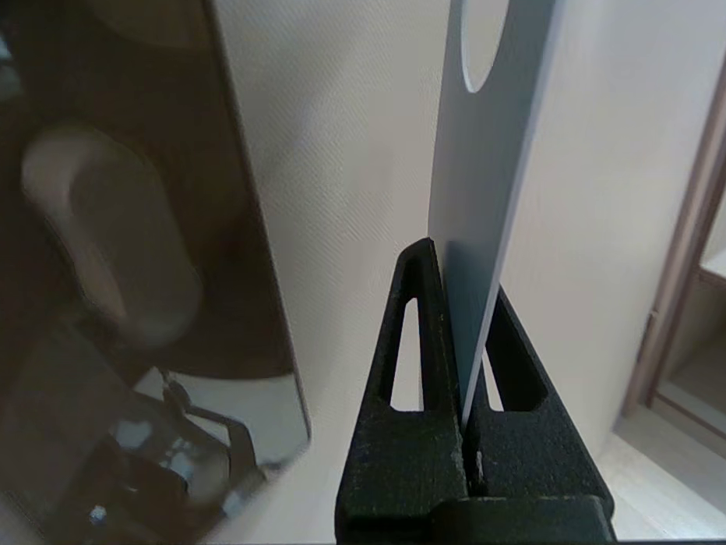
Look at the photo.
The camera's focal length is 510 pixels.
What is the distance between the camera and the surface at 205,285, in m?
0.191 metres

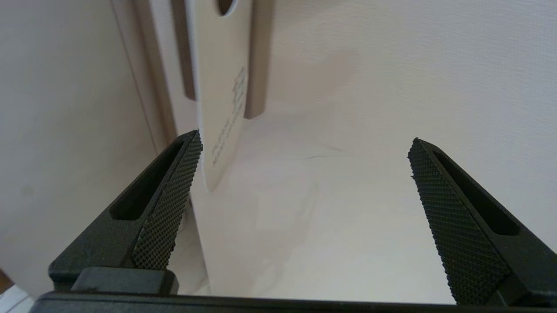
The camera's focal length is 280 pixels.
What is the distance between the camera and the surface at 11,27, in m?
0.408 metres

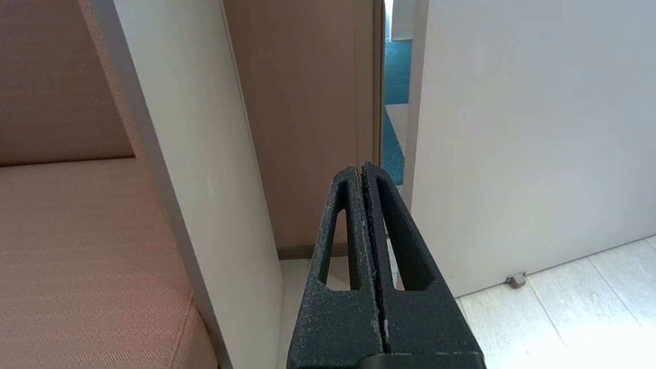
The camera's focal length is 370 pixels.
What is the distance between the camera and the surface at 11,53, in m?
0.682 metres

